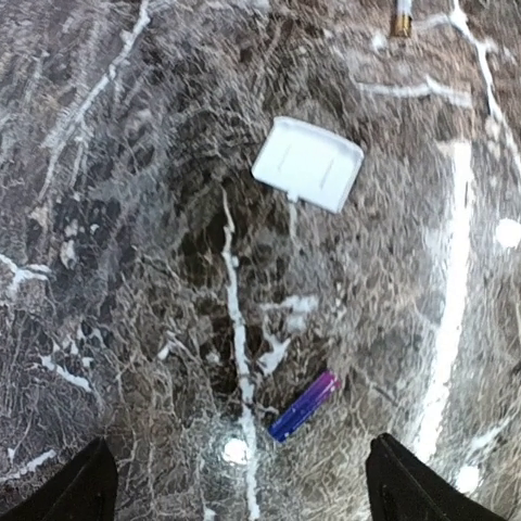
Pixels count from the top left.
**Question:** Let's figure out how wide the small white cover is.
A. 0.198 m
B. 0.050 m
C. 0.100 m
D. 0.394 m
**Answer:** B

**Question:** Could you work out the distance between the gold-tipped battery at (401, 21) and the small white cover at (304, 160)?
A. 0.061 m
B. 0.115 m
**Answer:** B

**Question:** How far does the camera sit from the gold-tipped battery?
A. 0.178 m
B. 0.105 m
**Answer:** A

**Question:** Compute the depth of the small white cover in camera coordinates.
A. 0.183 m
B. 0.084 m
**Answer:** A

